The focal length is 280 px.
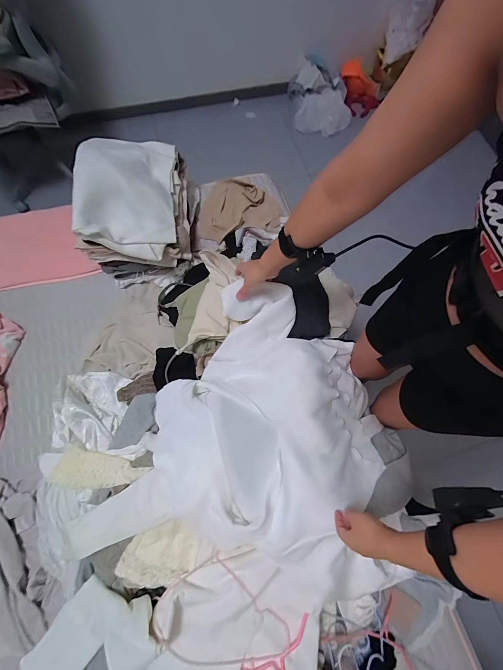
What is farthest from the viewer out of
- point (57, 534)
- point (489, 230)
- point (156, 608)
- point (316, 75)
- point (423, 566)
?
point (316, 75)

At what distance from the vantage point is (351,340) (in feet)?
2.662

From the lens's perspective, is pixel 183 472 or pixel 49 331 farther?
pixel 49 331

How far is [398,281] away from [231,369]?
411 mm

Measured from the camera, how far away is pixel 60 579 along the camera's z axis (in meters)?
0.643

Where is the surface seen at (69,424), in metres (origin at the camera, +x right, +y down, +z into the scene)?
(-0.457, 0.225, 0.702)

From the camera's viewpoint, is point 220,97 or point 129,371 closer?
point 129,371

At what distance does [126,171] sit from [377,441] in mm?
934

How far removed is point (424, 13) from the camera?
4.660 feet

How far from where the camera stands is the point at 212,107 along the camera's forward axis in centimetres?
165.6

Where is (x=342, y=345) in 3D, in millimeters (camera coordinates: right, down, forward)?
(253, 28, 779)

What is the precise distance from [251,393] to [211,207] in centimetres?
65.7

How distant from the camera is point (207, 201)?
956 millimetres

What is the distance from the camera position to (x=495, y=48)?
18.0cm

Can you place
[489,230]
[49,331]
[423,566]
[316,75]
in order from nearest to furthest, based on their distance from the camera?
[489,230], [423,566], [49,331], [316,75]

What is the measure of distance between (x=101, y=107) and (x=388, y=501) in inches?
82.43

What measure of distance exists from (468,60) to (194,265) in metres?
0.727

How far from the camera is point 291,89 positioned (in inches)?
64.84

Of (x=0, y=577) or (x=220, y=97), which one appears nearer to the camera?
(x=0, y=577)

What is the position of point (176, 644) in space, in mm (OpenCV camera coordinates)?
(-150, 616, 557)

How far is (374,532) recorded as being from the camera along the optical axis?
16.20 inches

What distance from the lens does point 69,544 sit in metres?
0.605

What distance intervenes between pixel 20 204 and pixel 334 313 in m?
1.563
